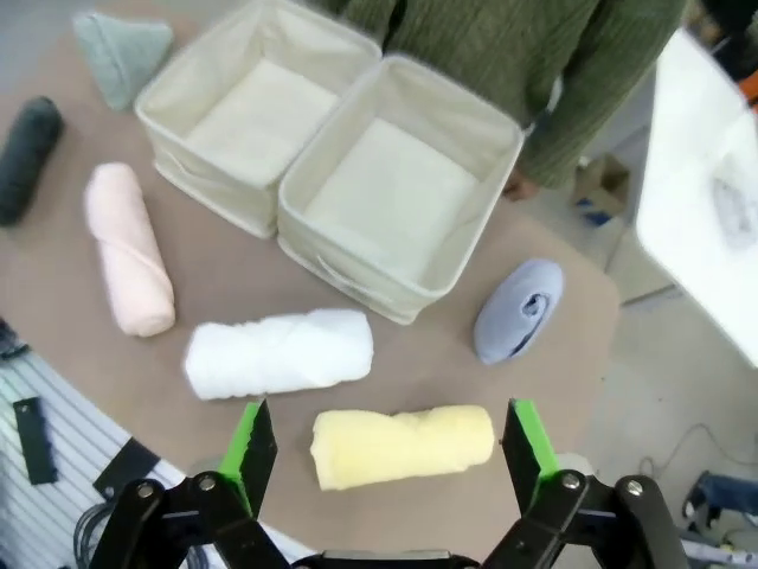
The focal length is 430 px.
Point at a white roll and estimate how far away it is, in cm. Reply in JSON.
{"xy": [320, 349], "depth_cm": 47.7}
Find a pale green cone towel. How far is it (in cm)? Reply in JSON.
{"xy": [124, 50], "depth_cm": 46.8}
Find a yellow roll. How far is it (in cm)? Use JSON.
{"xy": [361, 447], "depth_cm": 45.8}
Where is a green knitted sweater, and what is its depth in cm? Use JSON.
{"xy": [506, 48], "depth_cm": 51.0}
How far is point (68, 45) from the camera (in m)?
0.560
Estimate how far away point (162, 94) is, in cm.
45.7
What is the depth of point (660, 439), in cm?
170.8
